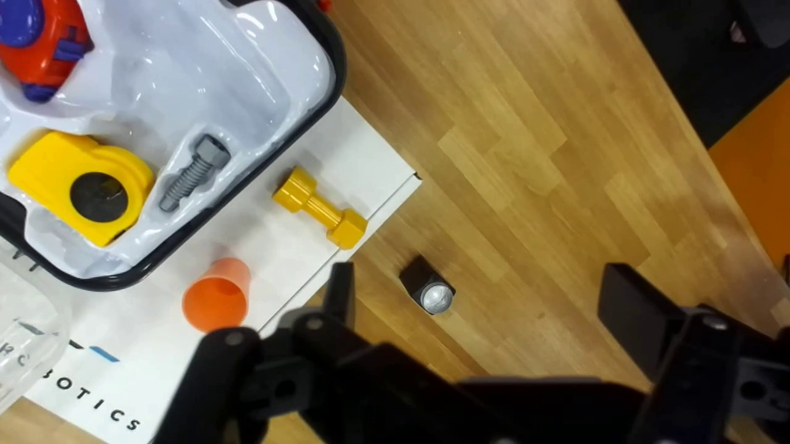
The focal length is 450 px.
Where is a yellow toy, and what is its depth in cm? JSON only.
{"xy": [52, 172], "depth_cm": 25.2}
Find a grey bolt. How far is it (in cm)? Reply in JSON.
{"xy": [194, 174], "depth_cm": 27.0}
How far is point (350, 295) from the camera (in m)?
0.134
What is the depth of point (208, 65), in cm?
28.4
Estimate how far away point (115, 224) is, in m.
0.268
